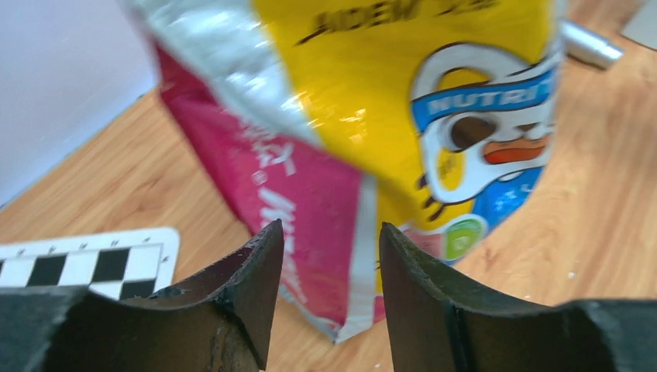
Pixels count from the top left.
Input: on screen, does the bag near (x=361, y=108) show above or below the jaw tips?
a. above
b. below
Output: a. above
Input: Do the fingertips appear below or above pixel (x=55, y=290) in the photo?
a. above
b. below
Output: a. above
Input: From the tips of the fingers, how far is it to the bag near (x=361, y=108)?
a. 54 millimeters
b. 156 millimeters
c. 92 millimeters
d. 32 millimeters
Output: a. 54 millimeters
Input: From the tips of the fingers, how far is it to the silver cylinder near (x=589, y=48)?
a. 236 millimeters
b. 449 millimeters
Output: b. 449 millimeters
